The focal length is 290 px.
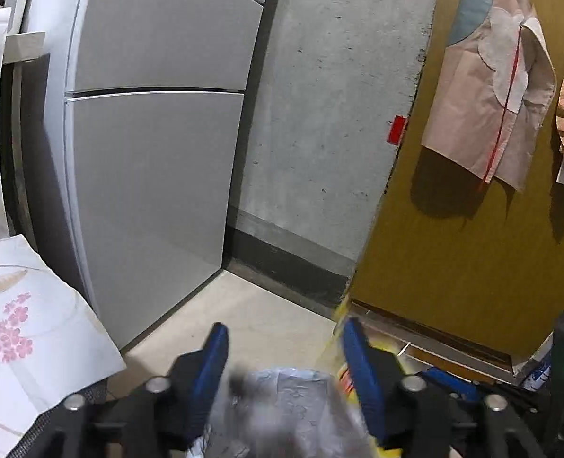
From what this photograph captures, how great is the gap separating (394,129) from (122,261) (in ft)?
2.398

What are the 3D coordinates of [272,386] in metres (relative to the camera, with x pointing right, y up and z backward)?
(-0.014, -0.234, -0.391)

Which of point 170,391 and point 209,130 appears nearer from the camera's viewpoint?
point 170,391

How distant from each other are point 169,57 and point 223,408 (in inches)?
23.67

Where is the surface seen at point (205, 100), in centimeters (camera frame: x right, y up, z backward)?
(-17.4, 29.7, -60.5)

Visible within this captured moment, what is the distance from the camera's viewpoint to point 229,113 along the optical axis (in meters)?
0.714

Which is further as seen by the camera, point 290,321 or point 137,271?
point 290,321

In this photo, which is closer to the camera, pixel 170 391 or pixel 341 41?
pixel 170 391

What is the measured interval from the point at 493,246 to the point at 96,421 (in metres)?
0.846

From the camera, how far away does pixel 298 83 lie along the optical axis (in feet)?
2.517

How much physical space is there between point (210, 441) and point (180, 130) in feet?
1.892

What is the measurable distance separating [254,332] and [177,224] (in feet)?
1.223

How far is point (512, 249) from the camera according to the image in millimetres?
608

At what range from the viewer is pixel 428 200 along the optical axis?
0.672 meters

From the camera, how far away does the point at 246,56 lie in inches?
26.30

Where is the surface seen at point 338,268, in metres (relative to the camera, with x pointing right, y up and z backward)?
(0.180, -0.125, -0.918)

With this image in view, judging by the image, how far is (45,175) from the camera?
16.74 inches

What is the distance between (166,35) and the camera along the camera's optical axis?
0.422m

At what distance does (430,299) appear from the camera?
768 millimetres

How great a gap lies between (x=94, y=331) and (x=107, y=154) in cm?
36.2

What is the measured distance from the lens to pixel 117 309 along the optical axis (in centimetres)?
56.8

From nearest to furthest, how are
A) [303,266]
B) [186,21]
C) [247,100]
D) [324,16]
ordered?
[186,21] → [324,16] → [247,100] → [303,266]

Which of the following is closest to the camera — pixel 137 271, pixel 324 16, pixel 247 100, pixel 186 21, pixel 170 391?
pixel 170 391
